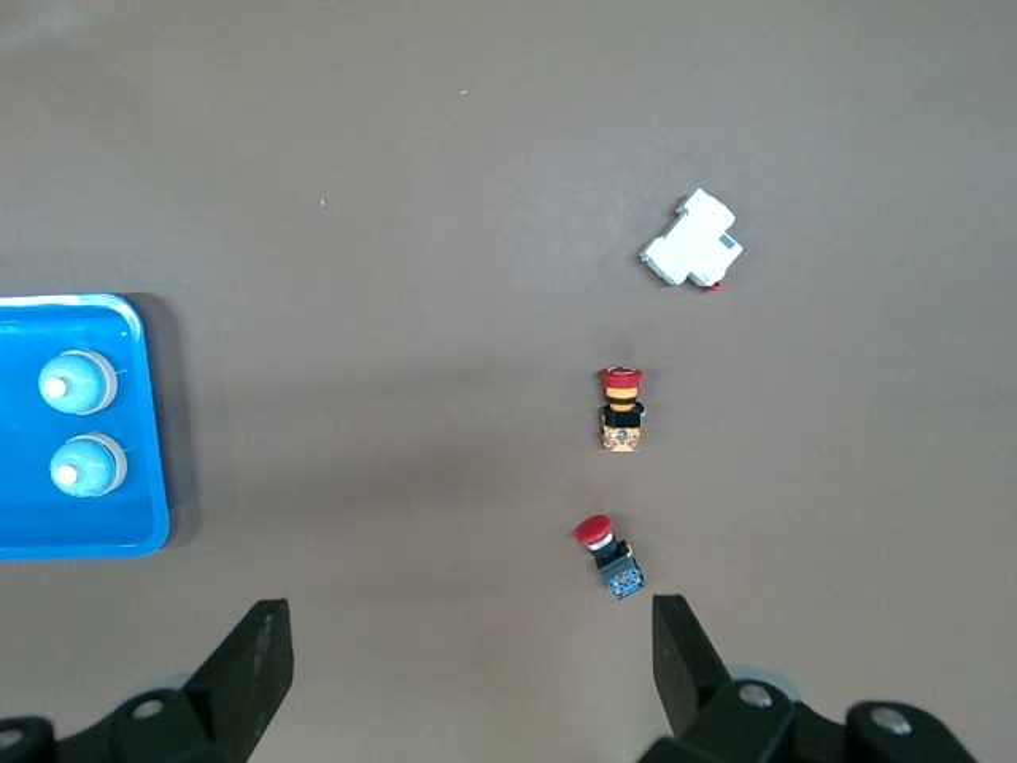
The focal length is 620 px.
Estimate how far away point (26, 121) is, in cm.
58.1
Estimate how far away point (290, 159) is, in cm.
57.9
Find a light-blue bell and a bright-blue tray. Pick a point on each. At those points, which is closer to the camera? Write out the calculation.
Light-blue bell: at (75, 380), depth ≈ 57.7 cm
Bright-blue tray: at (48, 523), depth ≈ 64.1 cm
Comparison: 57.7 < 64.1
Closer: light-blue bell
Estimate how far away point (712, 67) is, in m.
0.554
